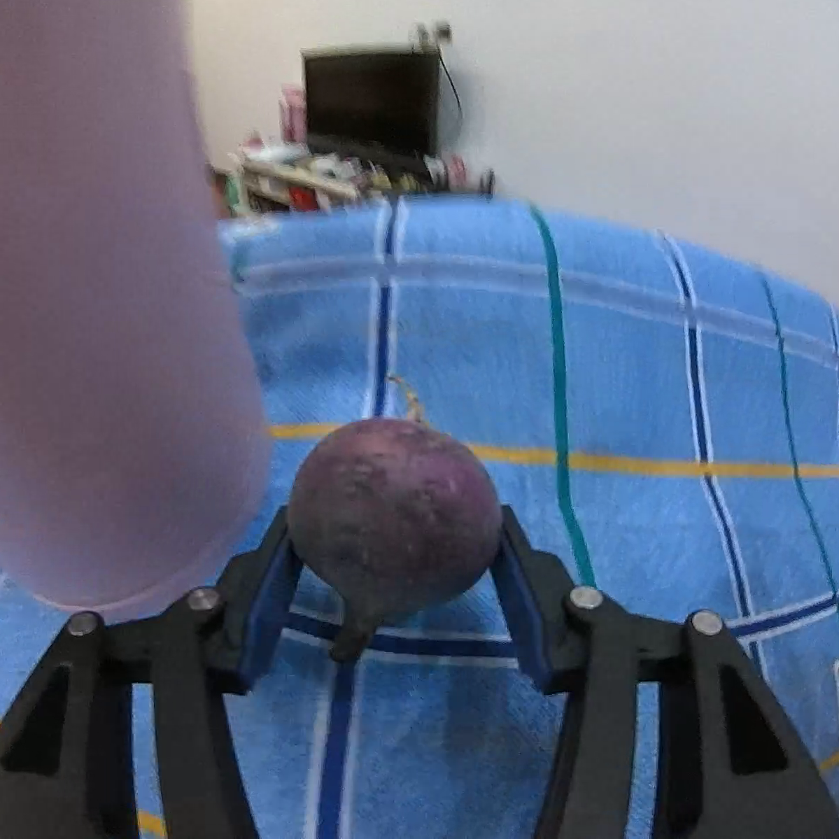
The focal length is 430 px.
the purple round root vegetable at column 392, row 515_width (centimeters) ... 4
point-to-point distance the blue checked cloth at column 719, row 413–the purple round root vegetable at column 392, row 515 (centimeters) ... 18
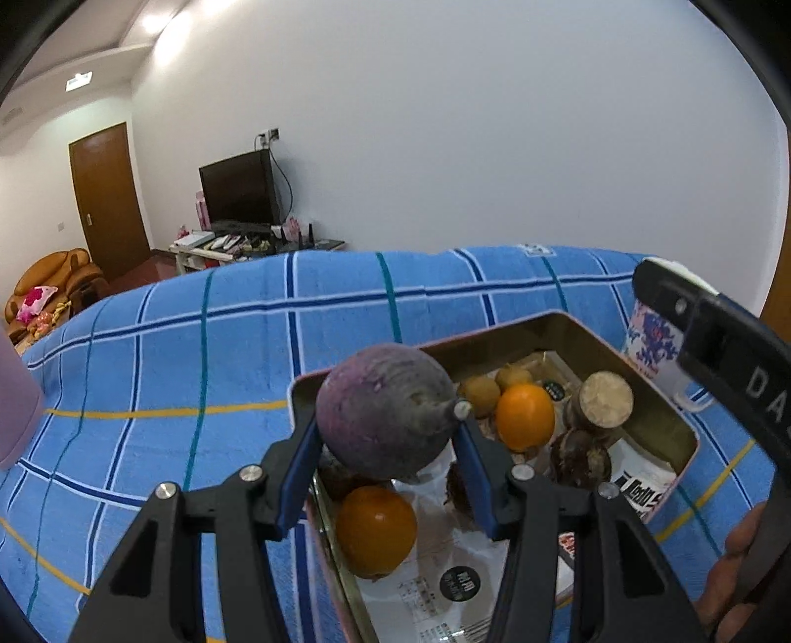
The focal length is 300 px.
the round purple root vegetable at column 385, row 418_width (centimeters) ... 5
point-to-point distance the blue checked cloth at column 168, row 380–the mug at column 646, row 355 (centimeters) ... 38
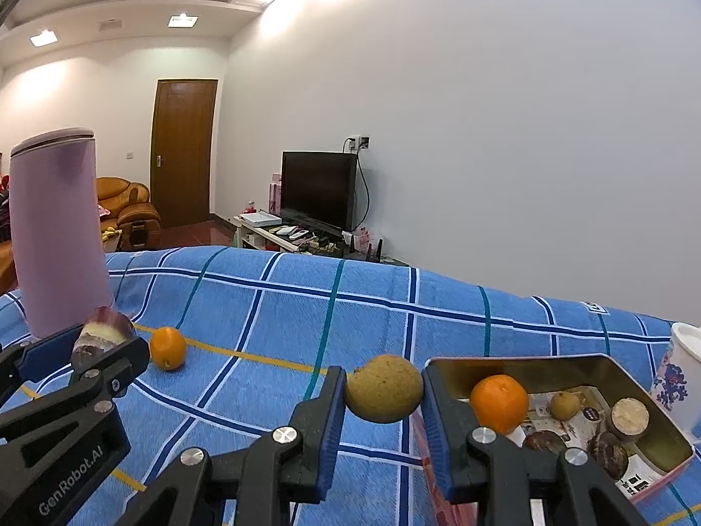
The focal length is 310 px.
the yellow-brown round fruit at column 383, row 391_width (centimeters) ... 3
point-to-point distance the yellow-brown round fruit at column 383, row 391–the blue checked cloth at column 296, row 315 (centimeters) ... 21
